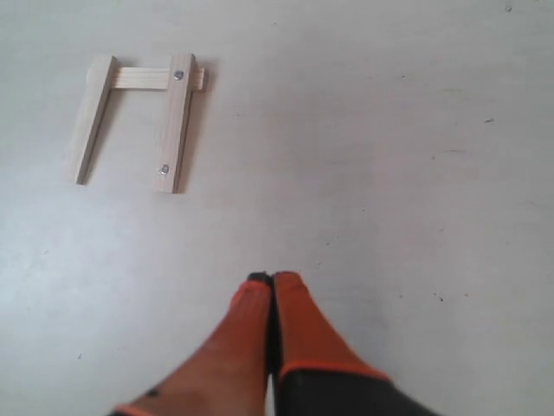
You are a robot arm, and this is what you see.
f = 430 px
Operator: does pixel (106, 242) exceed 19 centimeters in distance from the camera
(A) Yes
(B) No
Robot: A
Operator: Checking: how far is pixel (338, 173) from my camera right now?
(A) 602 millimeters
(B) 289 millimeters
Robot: B
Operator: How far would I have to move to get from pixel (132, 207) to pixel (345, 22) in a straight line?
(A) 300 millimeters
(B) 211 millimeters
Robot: B
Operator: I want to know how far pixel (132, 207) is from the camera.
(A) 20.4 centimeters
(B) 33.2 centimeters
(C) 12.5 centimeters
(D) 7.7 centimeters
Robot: B
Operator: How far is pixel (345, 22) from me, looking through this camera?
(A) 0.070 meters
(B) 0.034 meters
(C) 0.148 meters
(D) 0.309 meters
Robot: D
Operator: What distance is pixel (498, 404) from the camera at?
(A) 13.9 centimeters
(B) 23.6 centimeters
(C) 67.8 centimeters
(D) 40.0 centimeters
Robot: B
